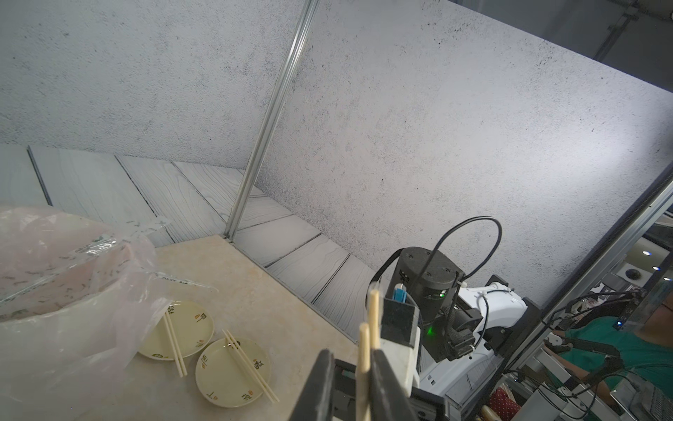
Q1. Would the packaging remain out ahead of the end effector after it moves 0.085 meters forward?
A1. yes

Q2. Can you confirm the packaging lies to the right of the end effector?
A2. no

